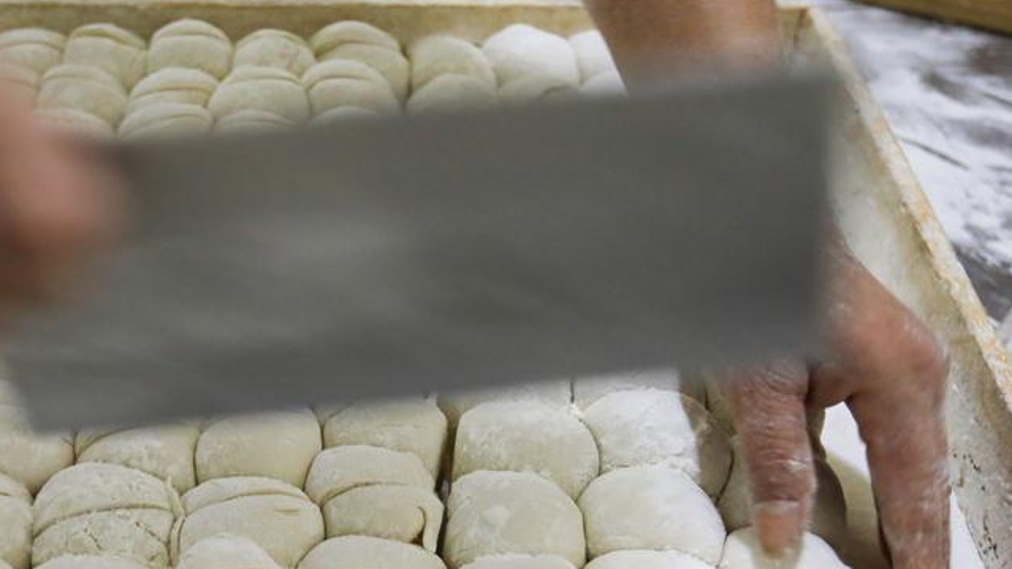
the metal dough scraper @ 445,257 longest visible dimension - 184 mm
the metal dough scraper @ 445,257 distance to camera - 408 mm
